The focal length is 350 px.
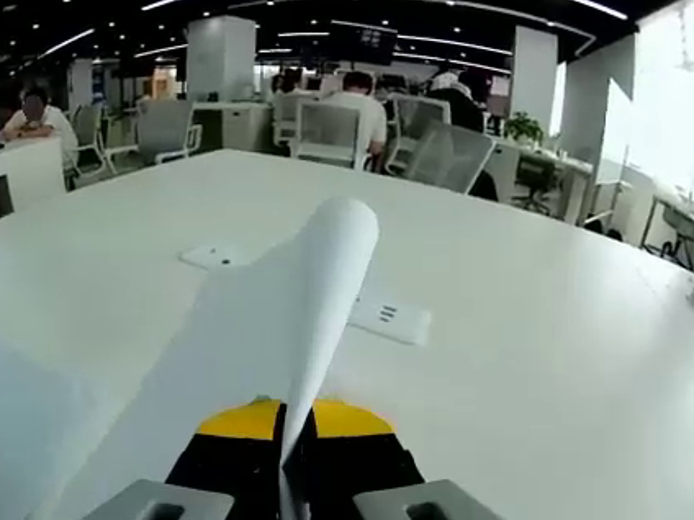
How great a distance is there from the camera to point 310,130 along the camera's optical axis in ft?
6.904

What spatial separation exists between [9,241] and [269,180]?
0.567m

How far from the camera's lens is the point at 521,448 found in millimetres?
209

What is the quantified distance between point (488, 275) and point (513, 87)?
5.455 metres

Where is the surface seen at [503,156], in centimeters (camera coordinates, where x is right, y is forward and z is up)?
(135.9, 263.6, 85.6)

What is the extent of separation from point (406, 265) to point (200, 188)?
0.461 m

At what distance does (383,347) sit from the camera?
0.304 metres

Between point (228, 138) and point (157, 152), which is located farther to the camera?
point (228, 138)

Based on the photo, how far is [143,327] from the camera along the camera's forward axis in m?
0.276

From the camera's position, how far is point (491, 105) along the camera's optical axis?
4.854 m

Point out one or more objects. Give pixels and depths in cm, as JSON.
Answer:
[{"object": "papers", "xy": [261, 324], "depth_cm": 31.2}, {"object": "white table", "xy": [555, 390], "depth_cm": 26.5}]

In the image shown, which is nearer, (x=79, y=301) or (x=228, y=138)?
(x=79, y=301)

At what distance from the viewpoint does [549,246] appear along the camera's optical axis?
59.2 centimetres

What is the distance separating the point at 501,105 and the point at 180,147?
490.3 cm

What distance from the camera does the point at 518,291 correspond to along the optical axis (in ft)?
1.378

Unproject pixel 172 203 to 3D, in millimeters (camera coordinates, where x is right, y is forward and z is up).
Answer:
(-318, 570, 104)

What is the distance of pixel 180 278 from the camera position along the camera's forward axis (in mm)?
360

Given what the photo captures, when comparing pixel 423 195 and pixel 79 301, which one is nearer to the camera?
pixel 79 301
